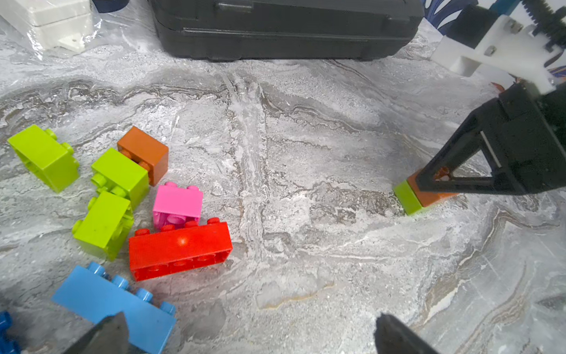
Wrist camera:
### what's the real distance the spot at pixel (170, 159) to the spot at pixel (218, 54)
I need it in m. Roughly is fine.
Best guess: 0.14 m.

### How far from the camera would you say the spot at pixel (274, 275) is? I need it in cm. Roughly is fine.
Roughly 21 cm from the viewpoint.

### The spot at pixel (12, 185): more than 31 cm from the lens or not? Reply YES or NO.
NO

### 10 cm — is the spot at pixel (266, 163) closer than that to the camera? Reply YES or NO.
NO

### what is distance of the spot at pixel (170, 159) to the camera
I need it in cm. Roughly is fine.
The camera is 22 cm from the spot at pixel (170, 159).

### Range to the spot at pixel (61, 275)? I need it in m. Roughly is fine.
Somewhere near 0.15 m.

